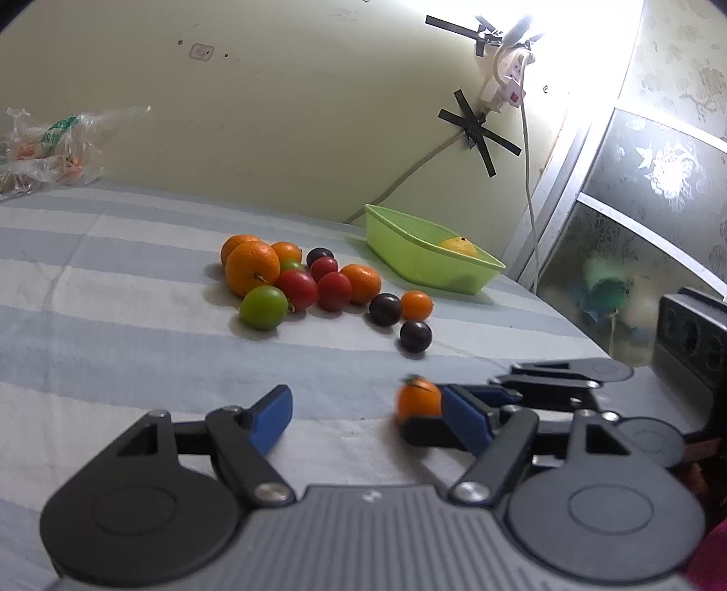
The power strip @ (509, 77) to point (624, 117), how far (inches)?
Roughly 14.3 in

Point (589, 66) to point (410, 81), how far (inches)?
Roughly 21.8 in

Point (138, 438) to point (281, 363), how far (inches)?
Roughly 4.8 in

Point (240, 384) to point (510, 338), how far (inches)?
Roughly 11.9 in

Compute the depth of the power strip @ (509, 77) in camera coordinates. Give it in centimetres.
Roughly 45.6 cm

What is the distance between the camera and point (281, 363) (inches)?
Roughly 7.7 in

